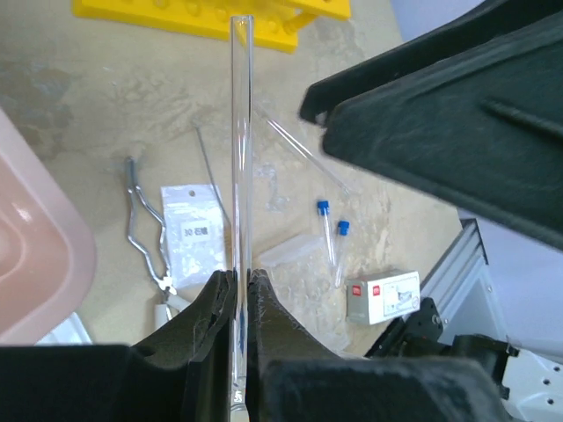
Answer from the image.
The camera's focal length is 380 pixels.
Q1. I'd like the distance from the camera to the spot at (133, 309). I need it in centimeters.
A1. The depth is 31.5 centimeters.

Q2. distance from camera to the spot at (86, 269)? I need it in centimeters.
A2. I'd say 16.2 centimeters.

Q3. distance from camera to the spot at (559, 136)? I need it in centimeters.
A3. The camera is 8.5 centimeters from the spot at (559, 136).

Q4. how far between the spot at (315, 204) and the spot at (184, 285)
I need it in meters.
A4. 0.188 meters

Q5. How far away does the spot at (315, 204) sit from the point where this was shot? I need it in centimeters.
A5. It's about 45.7 centimeters away.

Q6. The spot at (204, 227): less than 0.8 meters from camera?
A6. Yes.

